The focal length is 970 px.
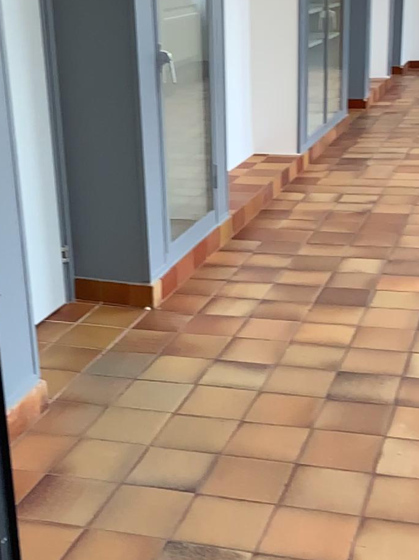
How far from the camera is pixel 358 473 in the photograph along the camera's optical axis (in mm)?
2986

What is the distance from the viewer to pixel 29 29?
4187 millimetres

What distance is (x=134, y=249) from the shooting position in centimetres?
445

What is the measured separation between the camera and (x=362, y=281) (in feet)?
15.4

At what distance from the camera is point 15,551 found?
8.42 ft

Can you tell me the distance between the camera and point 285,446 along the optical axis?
3.17 metres

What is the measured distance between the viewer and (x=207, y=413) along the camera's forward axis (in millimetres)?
3413

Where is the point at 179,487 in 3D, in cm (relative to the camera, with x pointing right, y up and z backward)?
(-9, -63, -293)

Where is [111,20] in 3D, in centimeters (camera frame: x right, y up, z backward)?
(-42, 111, -418)

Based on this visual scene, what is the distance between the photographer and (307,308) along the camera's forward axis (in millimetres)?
4375

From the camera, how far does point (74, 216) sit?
14.7 ft
